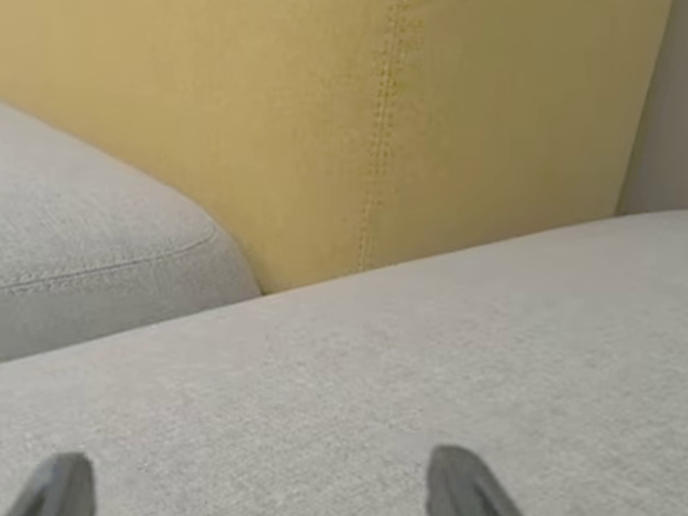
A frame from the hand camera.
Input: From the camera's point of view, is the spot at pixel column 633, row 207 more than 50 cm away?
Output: Yes.
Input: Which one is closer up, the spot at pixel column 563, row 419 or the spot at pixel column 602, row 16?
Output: The spot at pixel column 563, row 419.
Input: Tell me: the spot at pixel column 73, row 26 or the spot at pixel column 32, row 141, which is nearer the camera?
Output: The spot at pixel column 32, row 141.
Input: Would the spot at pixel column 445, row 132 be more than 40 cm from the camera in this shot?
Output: Yes.
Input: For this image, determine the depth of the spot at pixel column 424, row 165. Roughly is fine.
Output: 57 cm.
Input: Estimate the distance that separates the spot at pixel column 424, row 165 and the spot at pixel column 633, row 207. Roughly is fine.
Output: 27 cm.
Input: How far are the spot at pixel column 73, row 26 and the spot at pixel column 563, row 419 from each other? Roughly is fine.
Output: 66 cm.
